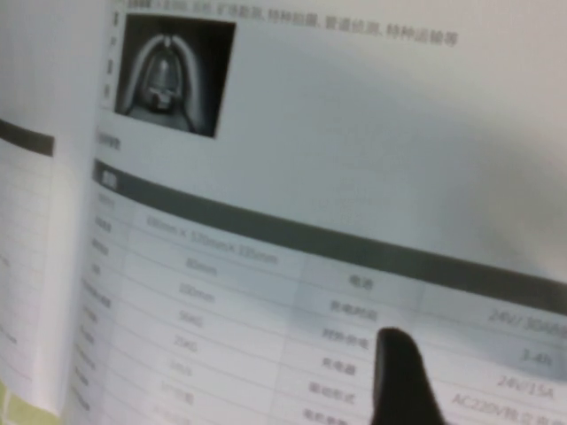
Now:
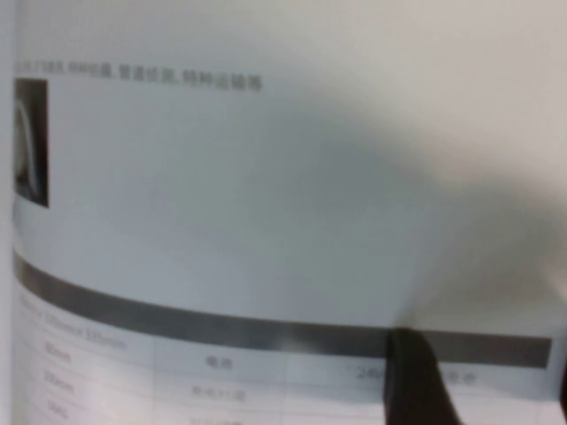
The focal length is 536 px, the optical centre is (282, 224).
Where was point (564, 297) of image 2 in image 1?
out of view
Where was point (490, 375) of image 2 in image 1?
out of view
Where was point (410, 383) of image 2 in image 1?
on the gripper
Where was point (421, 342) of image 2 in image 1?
on the gripper
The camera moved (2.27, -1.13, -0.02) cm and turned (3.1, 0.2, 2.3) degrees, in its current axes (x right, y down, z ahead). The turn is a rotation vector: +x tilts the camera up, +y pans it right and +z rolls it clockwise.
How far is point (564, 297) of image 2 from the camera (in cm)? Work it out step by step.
In image 1: out of view, so can't triangulate
Depth ≈ 11.5 cm
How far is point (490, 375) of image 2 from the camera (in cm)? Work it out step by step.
In image 1: out of view, so can't triangulate
Depth ≈ 12.2 cm
